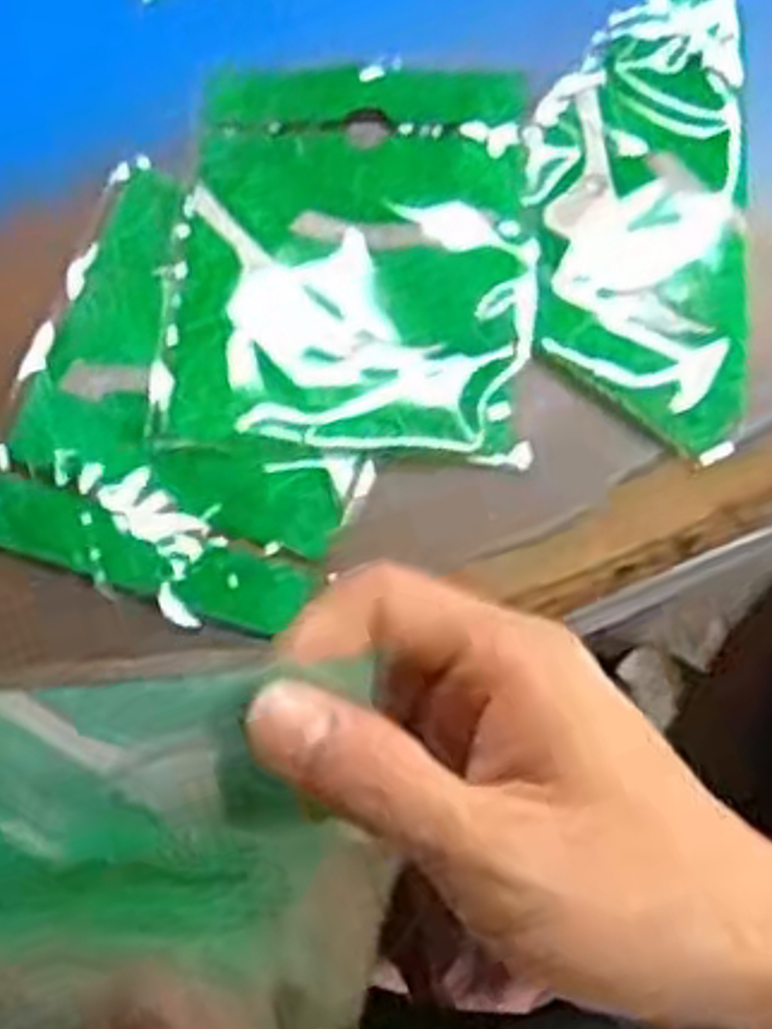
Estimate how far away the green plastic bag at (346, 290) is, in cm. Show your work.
Endpoints: (346, 65), (346, 452)
True size ≈ 11.8 cm
Size in pixels = 452 − 65 = 387 px
Focal length ≈ 1460 px
Distance from the camera = focal length × true size / size in pixels = 1460 × 11.8 / 387 = 44.5 cm
